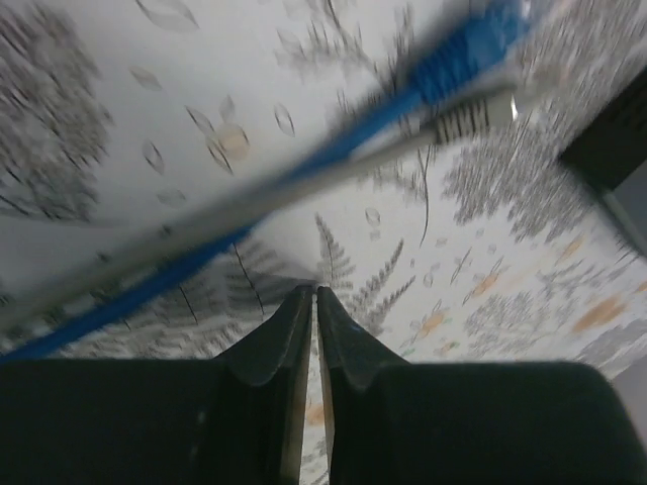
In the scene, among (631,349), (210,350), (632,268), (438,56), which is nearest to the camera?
(438,56)

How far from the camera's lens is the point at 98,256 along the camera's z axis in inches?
4.10

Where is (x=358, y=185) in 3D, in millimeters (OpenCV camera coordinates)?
(14, -19, 125)

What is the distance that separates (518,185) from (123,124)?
146 millimetres

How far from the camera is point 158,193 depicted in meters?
0.099

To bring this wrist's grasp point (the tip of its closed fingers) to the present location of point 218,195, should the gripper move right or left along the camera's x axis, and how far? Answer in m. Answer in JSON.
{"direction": "left", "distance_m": 0.025}

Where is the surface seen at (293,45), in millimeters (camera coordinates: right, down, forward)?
(-5, -45, 89)

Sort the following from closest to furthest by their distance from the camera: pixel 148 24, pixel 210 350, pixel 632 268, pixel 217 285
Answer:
1. pixel 148 24
2. pixel 217 285
3. pixel 210 350
4. pixel 632 268

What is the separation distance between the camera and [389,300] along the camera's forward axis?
0.179 meters

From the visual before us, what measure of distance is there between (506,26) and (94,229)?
0.377 feet

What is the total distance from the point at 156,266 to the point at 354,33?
0.081 meters

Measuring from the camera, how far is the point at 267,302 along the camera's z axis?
0.475ft

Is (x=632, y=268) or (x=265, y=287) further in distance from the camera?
(x=632, y=268)

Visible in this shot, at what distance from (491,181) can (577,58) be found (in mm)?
47

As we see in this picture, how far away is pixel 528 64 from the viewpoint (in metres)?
0.121

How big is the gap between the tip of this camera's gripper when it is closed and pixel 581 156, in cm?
11.8

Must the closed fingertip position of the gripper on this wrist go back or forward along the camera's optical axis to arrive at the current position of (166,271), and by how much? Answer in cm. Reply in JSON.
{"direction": "back", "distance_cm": 3.5}

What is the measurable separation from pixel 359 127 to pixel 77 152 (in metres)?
0.069

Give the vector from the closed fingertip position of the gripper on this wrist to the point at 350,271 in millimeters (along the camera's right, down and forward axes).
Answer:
(15, -8, 3)

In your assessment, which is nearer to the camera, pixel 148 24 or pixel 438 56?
pixel 148 24

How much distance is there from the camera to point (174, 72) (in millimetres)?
83

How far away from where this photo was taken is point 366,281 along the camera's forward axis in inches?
6.37

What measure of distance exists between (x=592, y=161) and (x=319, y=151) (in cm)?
11.2

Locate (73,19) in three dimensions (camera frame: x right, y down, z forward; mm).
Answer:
(-44, -41, 71)

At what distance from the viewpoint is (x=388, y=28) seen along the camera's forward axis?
0.095 meters

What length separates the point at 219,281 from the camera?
128 mm

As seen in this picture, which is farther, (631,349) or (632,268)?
(631,349)
